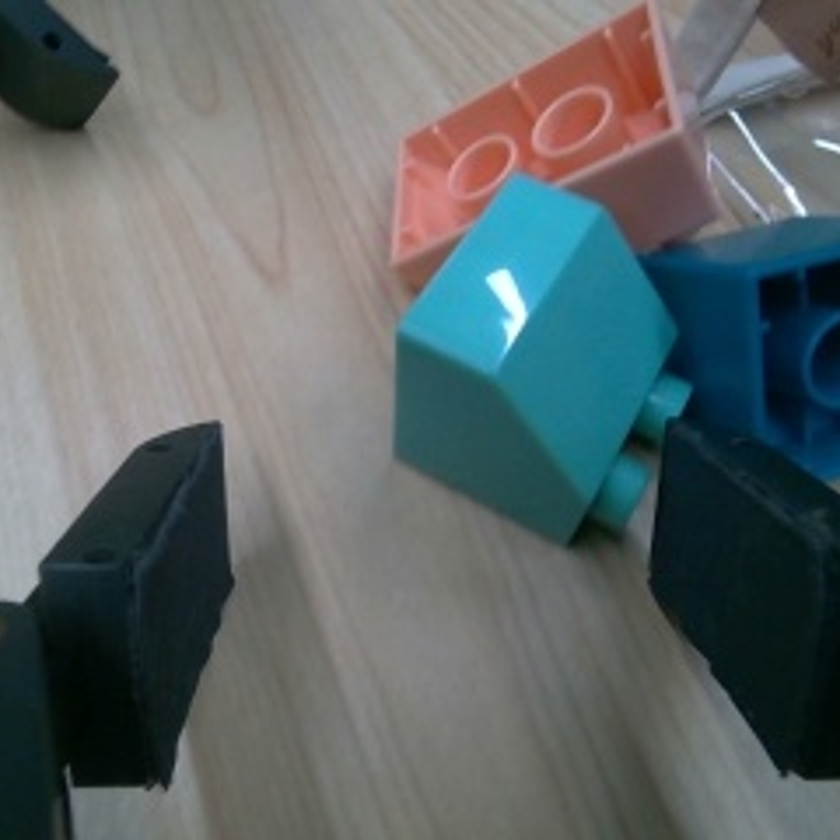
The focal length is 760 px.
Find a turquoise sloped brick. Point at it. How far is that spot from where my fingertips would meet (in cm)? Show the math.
Where the fingertips would meet: pixel (436, 465), depth ~ 11.2 cm
Turquoise sloped brick: pixel (519, 351), depth ~ 8.7 cm
Ahead = object depth - fingertip depth = 8.7 - 11.2 = -2.5 cm
Right of the fingertips ~ 0.8 cm
Down from the fingertips ~ -1.4 cm
Straight-line distance = sqrt(ahead**2 + right**2 + down**2) = sqrt((-2.5)**2 + 0.8**2 + (-1.4)**2) = 3.0 cm
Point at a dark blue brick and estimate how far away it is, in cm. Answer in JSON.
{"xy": [827, 344], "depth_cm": 10.7}
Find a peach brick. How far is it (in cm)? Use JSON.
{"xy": [544, 148], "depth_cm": 11.5}
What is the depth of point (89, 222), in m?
0.14
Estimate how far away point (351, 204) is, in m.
0.14
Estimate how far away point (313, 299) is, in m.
0.13
